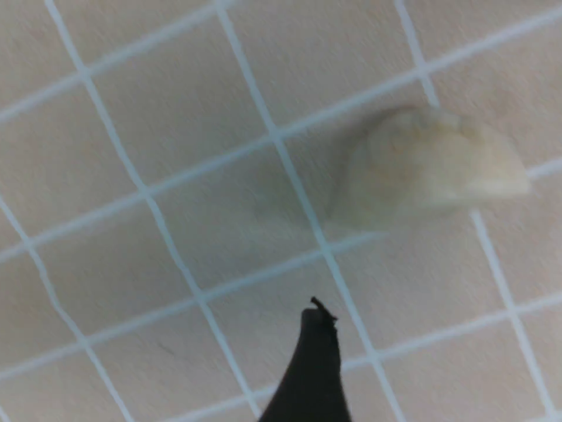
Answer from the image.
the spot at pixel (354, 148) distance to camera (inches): 7
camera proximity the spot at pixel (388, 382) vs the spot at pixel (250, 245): spot at pixel (388, 382)
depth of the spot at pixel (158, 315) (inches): 8
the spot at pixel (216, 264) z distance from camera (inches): 7
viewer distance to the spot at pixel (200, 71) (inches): 7
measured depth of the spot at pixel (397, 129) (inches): 7
